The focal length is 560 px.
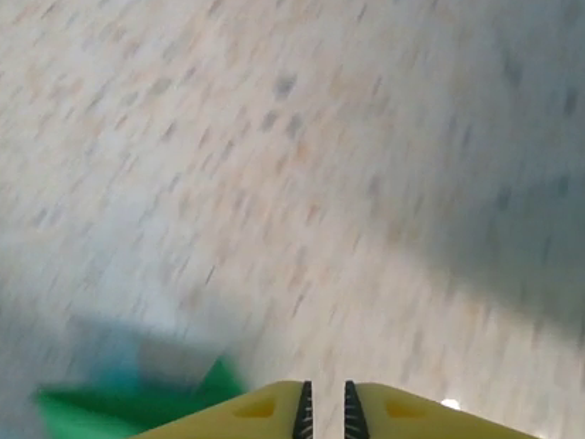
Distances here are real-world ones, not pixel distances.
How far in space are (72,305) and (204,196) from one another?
3.05 inches

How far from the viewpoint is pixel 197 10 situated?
0.422 ft

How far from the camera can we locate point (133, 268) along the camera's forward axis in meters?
0.165

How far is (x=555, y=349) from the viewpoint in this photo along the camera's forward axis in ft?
0.325

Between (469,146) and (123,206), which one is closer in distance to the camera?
(469,146)

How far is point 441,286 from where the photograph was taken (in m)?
0.109

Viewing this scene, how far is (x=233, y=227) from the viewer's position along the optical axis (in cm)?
13.8

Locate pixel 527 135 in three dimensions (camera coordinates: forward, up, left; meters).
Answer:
(0.093, 0.015, -0.041)

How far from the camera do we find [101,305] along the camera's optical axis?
17.9cm

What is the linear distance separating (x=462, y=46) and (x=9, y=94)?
0.149 meters

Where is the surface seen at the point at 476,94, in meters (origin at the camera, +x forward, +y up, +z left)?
(0.096, 0.022, -0.033)

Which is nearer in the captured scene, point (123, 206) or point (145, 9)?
point (145, 9)

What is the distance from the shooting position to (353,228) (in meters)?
0.118

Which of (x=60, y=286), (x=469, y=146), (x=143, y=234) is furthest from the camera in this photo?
(x=60, y=286)

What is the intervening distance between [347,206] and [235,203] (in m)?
0.031

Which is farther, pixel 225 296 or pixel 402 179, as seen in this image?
pixel 225 296

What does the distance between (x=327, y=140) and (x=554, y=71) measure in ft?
0.152

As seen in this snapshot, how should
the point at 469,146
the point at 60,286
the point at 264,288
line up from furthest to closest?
1. the point at 60,286
2. the point at 264,288
3. the point at 469,146

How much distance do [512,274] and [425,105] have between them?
0.115 ft

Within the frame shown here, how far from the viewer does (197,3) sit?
0.421 ft

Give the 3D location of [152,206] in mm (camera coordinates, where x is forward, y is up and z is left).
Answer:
(154, 4, 38)

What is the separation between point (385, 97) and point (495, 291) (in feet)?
0.139

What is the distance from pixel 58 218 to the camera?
182 millimetres
